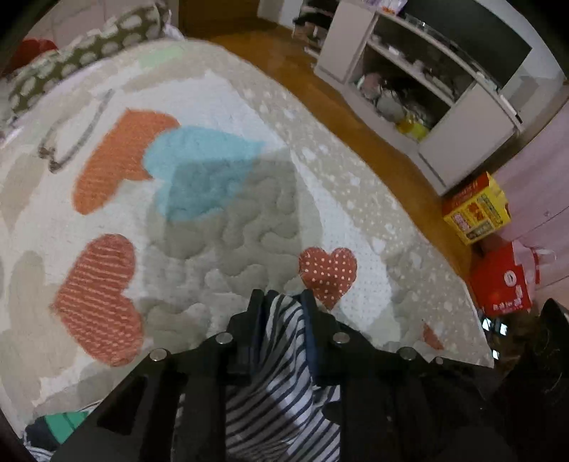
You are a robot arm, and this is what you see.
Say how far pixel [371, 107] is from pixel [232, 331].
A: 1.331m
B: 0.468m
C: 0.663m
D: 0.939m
A

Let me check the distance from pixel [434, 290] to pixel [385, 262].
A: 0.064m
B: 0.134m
A

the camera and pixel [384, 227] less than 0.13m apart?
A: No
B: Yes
A

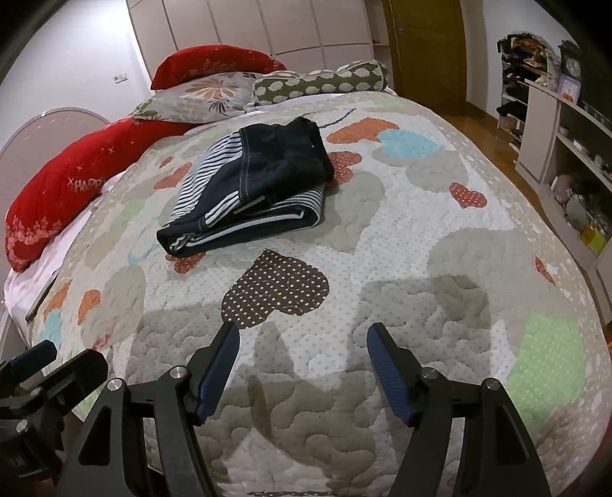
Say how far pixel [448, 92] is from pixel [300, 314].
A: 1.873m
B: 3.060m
B

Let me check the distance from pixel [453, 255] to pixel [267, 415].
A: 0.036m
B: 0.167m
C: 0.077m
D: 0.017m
B

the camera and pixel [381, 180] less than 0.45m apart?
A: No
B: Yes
B

